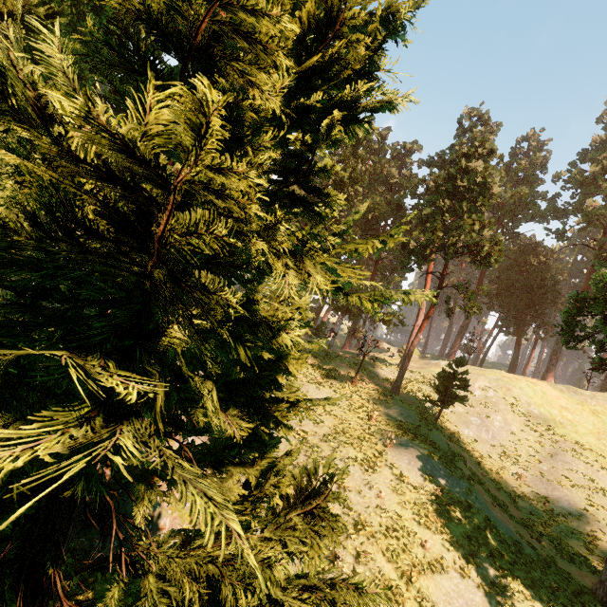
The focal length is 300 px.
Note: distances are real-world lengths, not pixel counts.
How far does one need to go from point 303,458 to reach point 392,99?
52.8 feet

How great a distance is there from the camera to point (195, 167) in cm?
112

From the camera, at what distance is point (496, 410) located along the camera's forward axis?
30.0 metres

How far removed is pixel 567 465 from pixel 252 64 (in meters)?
34.6

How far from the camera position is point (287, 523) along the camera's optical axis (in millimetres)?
4895

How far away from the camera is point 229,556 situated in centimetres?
443

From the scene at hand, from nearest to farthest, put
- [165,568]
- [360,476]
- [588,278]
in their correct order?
[165,568] < [360,476] < [588,278]

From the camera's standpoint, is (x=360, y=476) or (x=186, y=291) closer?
(x=186, y=291)

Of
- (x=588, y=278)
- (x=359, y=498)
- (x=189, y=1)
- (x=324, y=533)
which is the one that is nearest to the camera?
(x=189, y=1)

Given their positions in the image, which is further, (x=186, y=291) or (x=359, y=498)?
(x=359, y=498)

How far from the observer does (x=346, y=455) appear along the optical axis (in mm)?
16062

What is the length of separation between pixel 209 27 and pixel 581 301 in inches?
846

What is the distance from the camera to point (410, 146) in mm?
49219

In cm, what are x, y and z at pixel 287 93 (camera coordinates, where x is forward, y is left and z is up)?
(334, 17, 231)

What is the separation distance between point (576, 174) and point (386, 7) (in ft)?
171

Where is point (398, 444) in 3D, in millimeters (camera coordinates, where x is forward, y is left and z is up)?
(17766, -5580, -8244)

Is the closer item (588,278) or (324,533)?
(324,533)

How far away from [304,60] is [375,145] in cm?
5265

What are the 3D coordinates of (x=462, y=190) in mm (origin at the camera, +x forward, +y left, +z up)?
(26078, -13650, 9739)

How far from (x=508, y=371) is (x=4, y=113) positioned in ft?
191

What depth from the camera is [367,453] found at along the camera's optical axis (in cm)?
1652

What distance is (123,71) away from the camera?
177 centimetres

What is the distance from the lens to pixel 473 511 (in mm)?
14922
